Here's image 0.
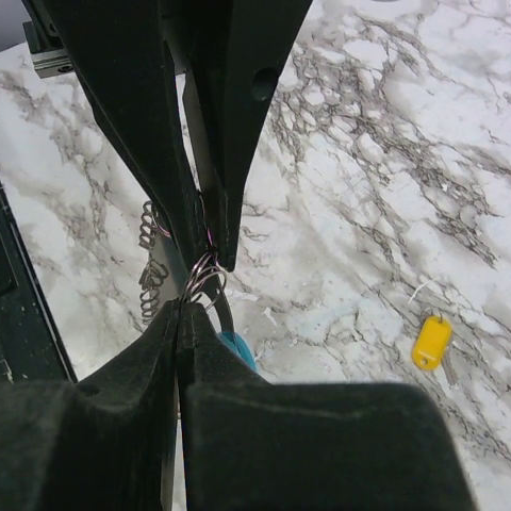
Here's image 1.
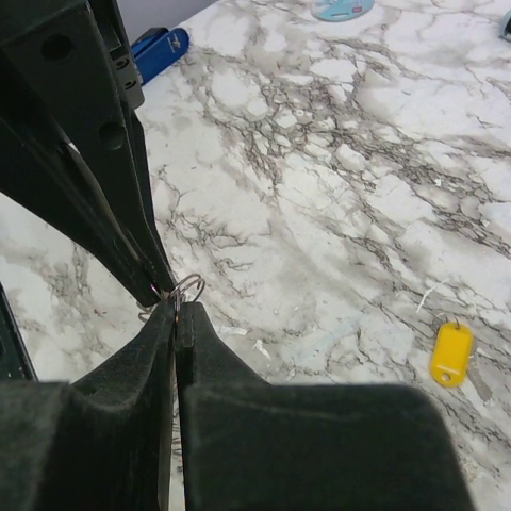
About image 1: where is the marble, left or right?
right
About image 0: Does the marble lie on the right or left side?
right
